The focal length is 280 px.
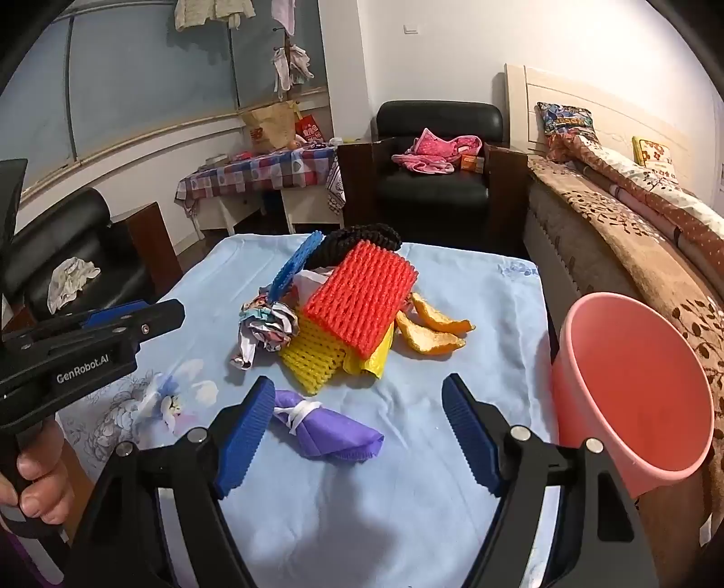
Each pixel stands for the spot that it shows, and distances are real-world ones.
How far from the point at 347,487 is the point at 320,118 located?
7.425ft

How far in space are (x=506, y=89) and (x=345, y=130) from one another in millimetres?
1168

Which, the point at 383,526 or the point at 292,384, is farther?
the point at 292,384

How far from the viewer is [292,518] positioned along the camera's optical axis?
140mm

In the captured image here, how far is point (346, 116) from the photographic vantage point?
162.7 centimetres

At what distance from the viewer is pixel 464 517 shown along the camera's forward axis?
129 mm

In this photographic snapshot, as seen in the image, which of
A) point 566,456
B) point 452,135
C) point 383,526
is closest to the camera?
point 566,456

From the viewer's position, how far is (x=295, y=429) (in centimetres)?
17.4

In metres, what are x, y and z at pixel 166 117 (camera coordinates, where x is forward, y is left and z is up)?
(1.275, 1.390, 1.365)

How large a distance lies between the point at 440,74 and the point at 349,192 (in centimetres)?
112.1

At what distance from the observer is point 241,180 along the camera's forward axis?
1494 mm

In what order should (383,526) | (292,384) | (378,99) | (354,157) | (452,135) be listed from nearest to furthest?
(383,526) < (292,384) < (354,157) < (452,135) < (378,99)

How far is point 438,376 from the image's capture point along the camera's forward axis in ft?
0.736

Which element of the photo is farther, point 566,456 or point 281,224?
point 281,224

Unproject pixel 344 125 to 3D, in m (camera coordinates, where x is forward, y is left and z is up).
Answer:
(1.672, 0.115, 1.291)

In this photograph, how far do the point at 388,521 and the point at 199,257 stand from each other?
197.6 cm

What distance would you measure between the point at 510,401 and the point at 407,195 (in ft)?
3.979

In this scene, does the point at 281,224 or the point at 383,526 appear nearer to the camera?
the point at 383,526

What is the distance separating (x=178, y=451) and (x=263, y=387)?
0.151 feet

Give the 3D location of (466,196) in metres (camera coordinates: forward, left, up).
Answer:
(1.144, -0.487, 0.510)

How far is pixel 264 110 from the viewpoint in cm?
144.1

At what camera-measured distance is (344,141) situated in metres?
1.398

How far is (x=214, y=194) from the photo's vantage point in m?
1.608
